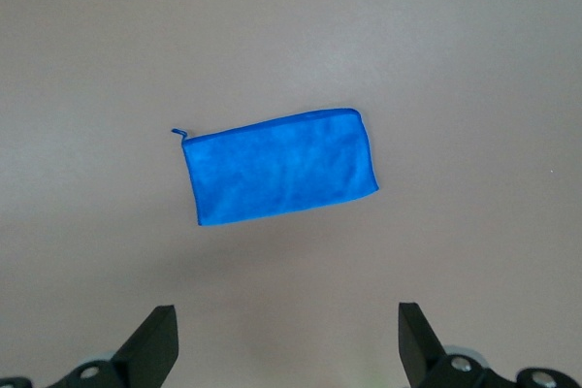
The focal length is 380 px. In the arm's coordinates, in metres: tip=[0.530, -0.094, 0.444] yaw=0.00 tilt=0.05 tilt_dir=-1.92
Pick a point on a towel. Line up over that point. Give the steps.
Towel: at (279, 166)
Where the gripper would land: (307, 167)
Error right in the image ≈ -0.045 m
Error up in the image ≈ 0.002 m
Image right, in the arm's axes = (cos(yaw), sin(yaw)) = (cos(0.00), sin(0.00)) = (1.000, 0.000)
Image up, in the arm's axes = (-sin(yaw), cos(yaw)) = (0.000, 1.000)
Move = error right × image right + error up × image up = -0.045 × (1.000, 0.000) + 0.002 × (0.000, 1.000) = (-0.045, 0.002) m
Target = tip + move = (0.530, -0.094) + (-0.045, 0.002) = (0.485, -0.092) m
Distance to move = √((-0.045)² + 0.002²) = 0.045 m
Already lined up (within 0.02 m)? 0.045 ≥ 0.02, so no
